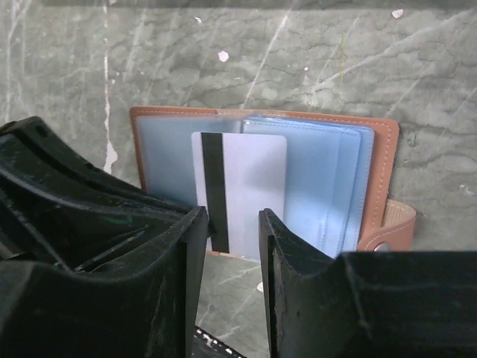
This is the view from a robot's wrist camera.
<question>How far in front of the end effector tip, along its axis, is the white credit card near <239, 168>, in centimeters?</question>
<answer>2.9 centimeters</answer>
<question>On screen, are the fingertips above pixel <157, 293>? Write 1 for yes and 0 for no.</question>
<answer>1</answer>
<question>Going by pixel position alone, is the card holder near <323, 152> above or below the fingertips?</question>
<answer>above</answer>
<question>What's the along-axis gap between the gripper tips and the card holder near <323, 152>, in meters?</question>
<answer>0.023 meters</answer>
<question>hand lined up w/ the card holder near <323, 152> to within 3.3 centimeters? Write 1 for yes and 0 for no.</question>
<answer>0</answer>
